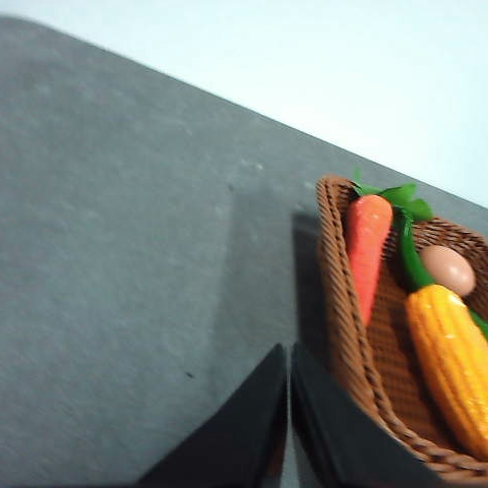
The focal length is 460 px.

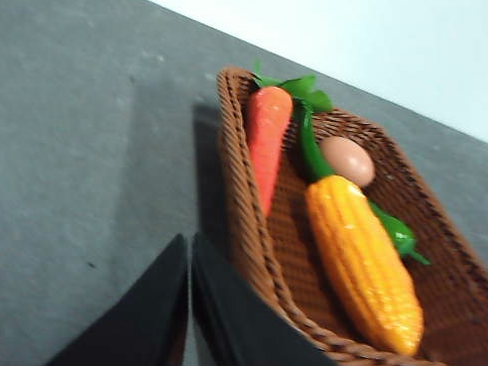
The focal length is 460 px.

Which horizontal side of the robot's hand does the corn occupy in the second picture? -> Right
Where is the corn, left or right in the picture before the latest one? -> Right
